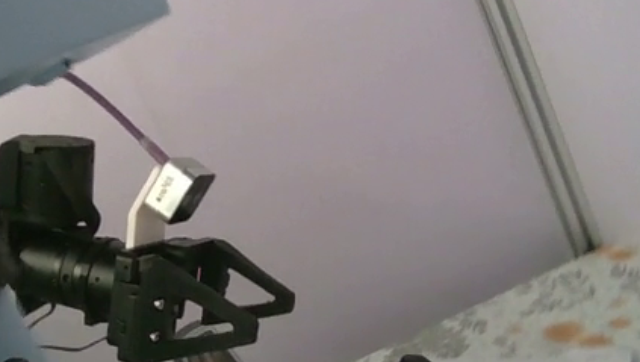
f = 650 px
does the camera sit more than 0.7 m from the surface at <34, 205>
Answer yes or no.
Answer:
no
Is it the case that the surface at <347, 11> lies farther from the camera than the surface at <176, 296>? Answer yes or no.
Answer:
yes
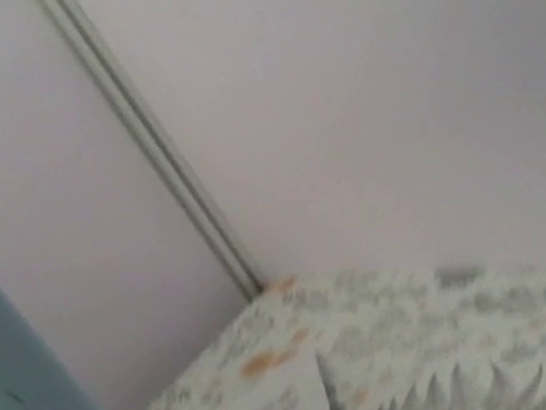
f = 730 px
does the camera sit more than 0.3 m from the surface at <496, 61>
Answer yes or no.
Answer:
yes
Is it the case that the surface at <395, 375> lies farther from the camera than the surface at <221, 14>? Answer yes or no.
Answer:
no
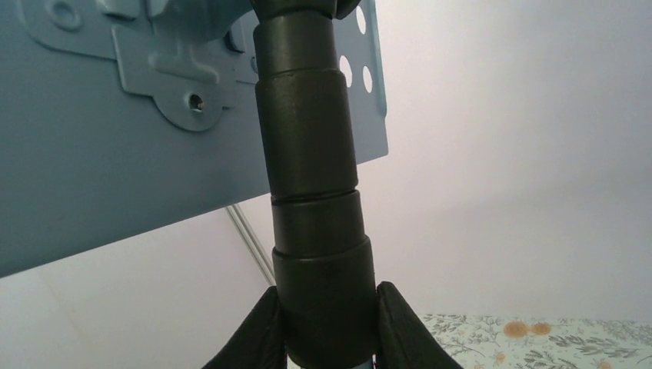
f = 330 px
does the camera sit more than 0.4 m from the surface at <456, 274>
Answer yes or no.
Answer:
yes
Is it the case that the surface at <87, 29> lies farther from the camera than the surface at <615, 236>? Answer yes or no.
Answer:
no
